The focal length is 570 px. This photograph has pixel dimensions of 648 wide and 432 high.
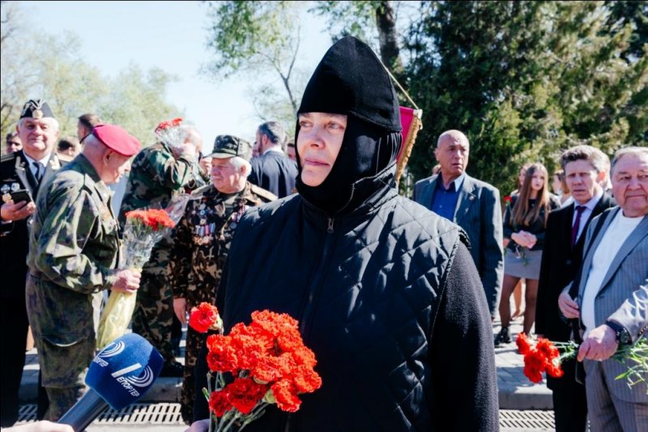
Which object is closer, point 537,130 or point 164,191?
point 164,191

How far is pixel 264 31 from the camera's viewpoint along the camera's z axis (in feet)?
71.2

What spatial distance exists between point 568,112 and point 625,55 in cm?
887

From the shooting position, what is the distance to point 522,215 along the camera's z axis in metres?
7.45

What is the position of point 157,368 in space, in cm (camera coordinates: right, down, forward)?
(-60, 55, 206)

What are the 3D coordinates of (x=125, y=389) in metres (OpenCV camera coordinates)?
(-0.66, 0.58, 1.90)

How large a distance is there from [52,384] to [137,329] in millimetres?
2268

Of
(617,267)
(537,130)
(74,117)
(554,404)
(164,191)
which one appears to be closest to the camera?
(617,267)

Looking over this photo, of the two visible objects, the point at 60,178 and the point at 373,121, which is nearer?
the point at 373,121

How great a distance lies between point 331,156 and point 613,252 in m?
2.42

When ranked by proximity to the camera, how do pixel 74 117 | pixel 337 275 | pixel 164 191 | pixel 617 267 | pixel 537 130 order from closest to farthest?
pixel 337 275
pixel 617 267
pixel 164 191
pixel 537 130
pixel 74 117

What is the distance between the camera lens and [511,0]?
54.3ft

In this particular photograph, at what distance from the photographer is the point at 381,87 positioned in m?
1.89

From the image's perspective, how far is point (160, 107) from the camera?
5006 centimetres

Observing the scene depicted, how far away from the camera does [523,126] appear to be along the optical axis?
1611cm

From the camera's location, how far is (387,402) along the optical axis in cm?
170

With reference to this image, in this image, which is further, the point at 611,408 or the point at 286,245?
the point at 611,408

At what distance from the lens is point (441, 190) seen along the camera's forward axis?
5621 mm

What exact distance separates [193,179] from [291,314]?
437 cm

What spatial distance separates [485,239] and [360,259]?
372cm

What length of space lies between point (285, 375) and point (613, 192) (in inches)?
112

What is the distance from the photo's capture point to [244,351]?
1.50 meters

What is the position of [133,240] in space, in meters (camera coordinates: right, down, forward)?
(-1.35, 0.17, 4.02)
